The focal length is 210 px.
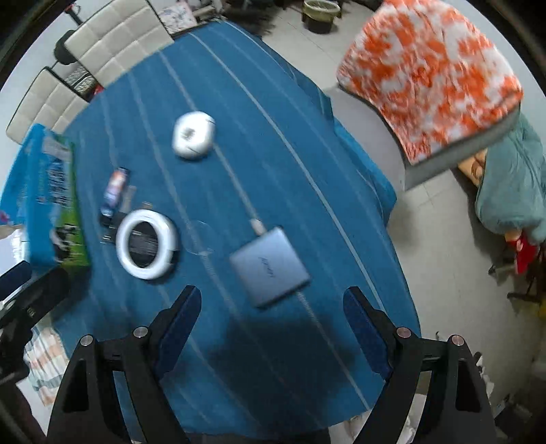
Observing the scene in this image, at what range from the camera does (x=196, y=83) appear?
21.4cm

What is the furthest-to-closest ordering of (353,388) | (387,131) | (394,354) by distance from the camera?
(387,131) → (353,388) → (394,354)

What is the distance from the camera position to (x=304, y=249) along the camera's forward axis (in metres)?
0.194

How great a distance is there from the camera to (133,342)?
64 millimetres

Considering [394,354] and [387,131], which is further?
[387,131]

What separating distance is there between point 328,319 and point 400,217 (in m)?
0.753

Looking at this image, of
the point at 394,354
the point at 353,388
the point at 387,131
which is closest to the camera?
the point at 394,354

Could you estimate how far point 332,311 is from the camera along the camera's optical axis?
0.189m

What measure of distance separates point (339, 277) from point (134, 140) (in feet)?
0.958

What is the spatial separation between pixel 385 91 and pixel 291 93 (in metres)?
0.451

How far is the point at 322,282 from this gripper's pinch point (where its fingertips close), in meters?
0.079

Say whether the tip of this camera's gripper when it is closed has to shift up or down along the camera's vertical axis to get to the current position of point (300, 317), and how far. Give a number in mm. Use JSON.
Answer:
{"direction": "down", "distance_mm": 47}

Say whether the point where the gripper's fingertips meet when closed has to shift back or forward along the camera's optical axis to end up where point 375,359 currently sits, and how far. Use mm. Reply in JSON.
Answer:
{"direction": "back", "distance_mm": 58}

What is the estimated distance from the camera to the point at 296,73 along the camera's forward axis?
0.206 metres

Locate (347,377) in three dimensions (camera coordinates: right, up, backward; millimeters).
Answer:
(86, -164, -183)

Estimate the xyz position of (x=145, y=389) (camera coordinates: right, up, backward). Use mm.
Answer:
(-40, -50, -43)

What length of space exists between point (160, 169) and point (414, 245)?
3.021ft

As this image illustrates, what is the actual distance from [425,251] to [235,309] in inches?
35.36

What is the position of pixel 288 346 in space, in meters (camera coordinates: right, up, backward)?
(0.018, -0.116, -0.189)

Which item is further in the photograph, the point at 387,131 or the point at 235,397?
the point at 387,131

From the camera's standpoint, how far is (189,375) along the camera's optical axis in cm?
19.1

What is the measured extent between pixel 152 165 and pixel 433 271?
105.3 cm

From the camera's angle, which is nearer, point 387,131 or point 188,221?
point 188,221

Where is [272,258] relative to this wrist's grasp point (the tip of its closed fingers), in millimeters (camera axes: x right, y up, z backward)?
(1, 13, -57)

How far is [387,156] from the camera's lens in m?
0.515

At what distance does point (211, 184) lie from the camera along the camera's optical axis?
0.203 meters

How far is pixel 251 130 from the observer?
204 millimetres
